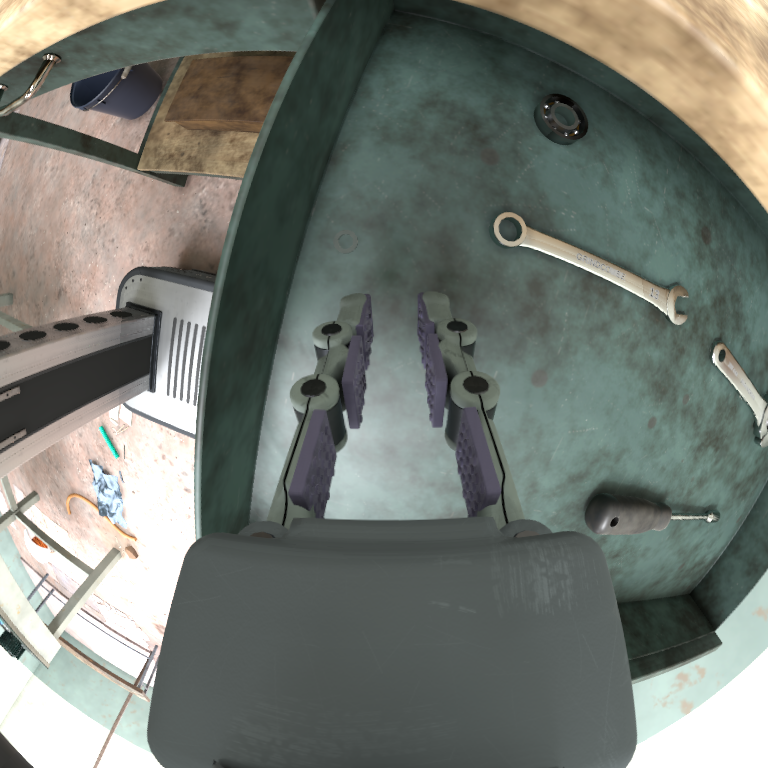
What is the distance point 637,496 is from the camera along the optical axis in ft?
0.759

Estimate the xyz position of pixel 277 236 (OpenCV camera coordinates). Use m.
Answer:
(-0.051, -0.070, 0.144)

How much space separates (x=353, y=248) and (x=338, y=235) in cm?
1.2

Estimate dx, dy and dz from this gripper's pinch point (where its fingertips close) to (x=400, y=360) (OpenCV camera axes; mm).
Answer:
(5, 6, 64)

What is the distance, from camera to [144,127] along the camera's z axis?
28.95 inches

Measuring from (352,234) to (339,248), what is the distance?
11 mm

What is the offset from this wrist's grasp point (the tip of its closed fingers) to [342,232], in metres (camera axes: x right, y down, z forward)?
(-0.028, -0.067, 0.041)

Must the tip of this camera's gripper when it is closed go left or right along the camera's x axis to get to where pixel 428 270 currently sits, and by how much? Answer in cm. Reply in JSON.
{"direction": "right", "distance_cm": 2.1}

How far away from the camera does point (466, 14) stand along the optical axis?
11.9 centimetres

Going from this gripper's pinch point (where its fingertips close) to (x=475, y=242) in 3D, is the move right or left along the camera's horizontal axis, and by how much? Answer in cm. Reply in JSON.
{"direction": "right", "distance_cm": 4.9}

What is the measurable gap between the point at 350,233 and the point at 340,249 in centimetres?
1.1

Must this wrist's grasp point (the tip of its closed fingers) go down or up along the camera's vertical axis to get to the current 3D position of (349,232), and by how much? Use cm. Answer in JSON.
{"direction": "up", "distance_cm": 6.7}

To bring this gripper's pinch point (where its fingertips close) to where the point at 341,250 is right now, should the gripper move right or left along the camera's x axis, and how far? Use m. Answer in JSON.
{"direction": "left", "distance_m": 0.029}

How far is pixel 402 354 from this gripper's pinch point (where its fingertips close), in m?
0.063

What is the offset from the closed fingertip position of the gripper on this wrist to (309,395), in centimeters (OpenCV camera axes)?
(-2.6, 2.3, -4.4)

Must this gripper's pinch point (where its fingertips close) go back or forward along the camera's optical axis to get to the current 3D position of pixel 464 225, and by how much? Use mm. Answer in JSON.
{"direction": "forward", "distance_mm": 39}

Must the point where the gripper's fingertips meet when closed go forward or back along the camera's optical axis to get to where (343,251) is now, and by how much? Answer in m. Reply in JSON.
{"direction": "forward", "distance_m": 0.045}

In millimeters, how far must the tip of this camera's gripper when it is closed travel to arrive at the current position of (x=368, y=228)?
82

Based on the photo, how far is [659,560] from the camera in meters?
0.260

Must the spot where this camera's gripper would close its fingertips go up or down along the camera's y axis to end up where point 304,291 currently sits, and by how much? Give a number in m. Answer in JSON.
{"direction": "up", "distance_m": 0.035}
